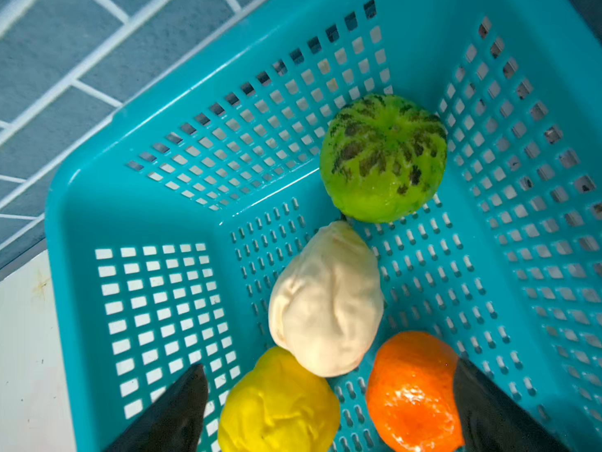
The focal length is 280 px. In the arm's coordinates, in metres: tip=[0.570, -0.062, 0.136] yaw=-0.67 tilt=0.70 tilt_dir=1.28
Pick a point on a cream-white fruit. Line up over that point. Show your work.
Cream-white fruit: at (325, 301)
Where the gripper would land: (355, 335)
Error right in the picture: about -0.014 m
Error up in the picture: about 0.018 m
Picture right, in the arm's axes = (cos(yaw), sin(yaw)) = (cos(-0.67), sin(-0.67)) = (0.784, -0.621)
Picture up, in the arm's axes = (-sin(yaw), cos(yaw)) = (0.621, 0.784)
Move = error right * picture right + error up * picture up = -0.014 * (0.784, -0.621) + 0.018 * (0.621, 0.784) = (0.000, 0.023) m
Goal = tip + move = (0.570, -0.062) + (0.000, 0.023) = (0.570, -0.039) m
Distance to move = sqrt(0.000^2 + 0.023^2) = 0.023 m
Already lined up (within 0.02 m)? 0.023 >= 0.02, so no
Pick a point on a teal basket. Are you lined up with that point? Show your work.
Teal basket: at (163, 301)
Where the gripper would land: (355, 335)
Error right in the picture: about -0.130 m
Error up in the picture: about 0.014 m
Picture right, in the arm's axes = (cos(yaw), sin(yaw)) = (cos(-0.67), sin(-0.67)) = (0.784, -0.621)
Picture up, in the arm's axes = (-sin(yaw), cos(yaw)) = (0.621, 0.784)
Move = error right * picture right + error up * picture up = -0.130 * (0.784, -0.621) + 0.014 * (0.621, 0.784) = (-0.093, 0.092) m
Goal = tip + move = (0.570, -0.062) + (-0.093, 0.092) = (0.477, 0.030) m
Distance to move = sqrt((-0.093)^2 + 0.092^2) = 0.131 m
Lined up (within 0.02 m)? 0.131 >= 0.02, so no
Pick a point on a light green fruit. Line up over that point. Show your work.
Light green fruit: at (383, 157)
Where the gripper would land: (355, 335)
Error right in the picture: about 0.021 m
Error up in the picture: about 0.085 m
Picture right, in the arm's axes = (cos(yaw), sin(yaw)) = (cos(-0.67), sin(-0.67)) = (0.784, -0.621)
Picture up, in the arm's axes = (-sin(yaw), cos(yaw)) = (0.621, 0.784)
Move = error right * picture right + error up * picture up = 0.021 * (0.784, -0.621) + 0.085 * (0.621, 0.784) = (0.069, 0.054) m
Goal = tip + move = (0.570, -0.062) + (0.069, 0.054) = (0.639, -0.008) m
Distance to move = sqrt(0.069^2 + 0.054^2) = 0.088 m
Already lined up (within 0.02 m)? 0.088 >= 0.02, so no
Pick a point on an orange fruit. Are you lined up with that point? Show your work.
Orange fruit: at (411, 390)
Where the gripper would land: (355, 335)
Error right in the picture: about 0.028 m
Error up in the picture: about -0.025 m
Picture right, in the arm's axes = (cos(yaw), sin(yaw)) = (cos(-0.67), sin(-0.67)) = (0.784, -0.621)
Picture up, in the arm's axes = (-sin(yaw), cos(yaw)) = (0.621, 0.784)
Move = error right * picture right + error up * picture up = 0.028 * (0.784, -0.621) + (-0.025) * (0.621, 0.784) = (0.006, -0.037) m
Goal = tip + move = (0.570, -0.062) + (0.006, -0.037) = (0.576, -0.099) m
Distance to move = sqrt(0.006^2 + (-0.037)^2) = 0.037 m
Lined up (within 0.02 m)? 0.037 >= 0.02, so no
